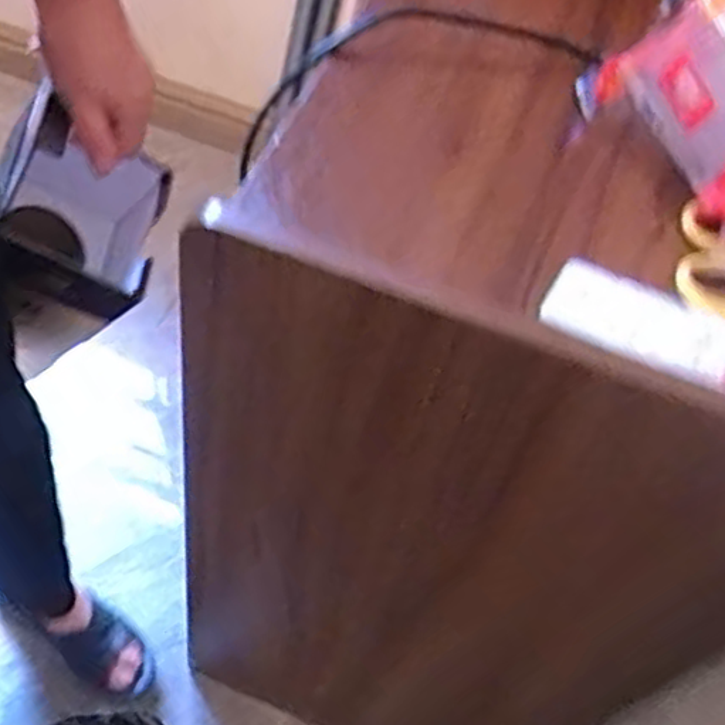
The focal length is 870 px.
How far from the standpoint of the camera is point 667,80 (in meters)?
0.562

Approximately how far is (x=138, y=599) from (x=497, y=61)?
2.587ft

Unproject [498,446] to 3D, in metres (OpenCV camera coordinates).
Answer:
(0.078, 0.051, 0.518)

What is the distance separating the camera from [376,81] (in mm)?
642

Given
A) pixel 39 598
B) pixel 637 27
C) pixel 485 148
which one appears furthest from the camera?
pixel 39 598

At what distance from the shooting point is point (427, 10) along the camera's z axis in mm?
695

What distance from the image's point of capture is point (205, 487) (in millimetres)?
658

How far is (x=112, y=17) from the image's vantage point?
1.823 ft

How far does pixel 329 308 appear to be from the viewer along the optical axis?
0.475 meters

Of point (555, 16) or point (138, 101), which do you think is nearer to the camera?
point (138, 101)

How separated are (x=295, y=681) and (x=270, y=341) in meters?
0.589

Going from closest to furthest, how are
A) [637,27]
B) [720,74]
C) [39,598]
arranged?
[720,74]
[637,27]
[39,598]

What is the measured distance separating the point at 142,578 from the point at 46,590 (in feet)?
0.469

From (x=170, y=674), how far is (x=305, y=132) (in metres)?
0.767

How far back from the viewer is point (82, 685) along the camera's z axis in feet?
3.479

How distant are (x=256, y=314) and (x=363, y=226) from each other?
0.088m

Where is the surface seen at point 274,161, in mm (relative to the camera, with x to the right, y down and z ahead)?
(-59, -127, 570)

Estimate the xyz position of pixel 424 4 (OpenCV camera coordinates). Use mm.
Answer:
(44, -271, 707)

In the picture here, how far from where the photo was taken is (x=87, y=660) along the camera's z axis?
1.025m

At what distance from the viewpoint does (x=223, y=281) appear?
0.482m

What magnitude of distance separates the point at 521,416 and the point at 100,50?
348 mm

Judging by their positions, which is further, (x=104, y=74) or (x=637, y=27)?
(x=637, y=27)

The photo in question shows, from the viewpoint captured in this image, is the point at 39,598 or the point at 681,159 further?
the point at 39,598
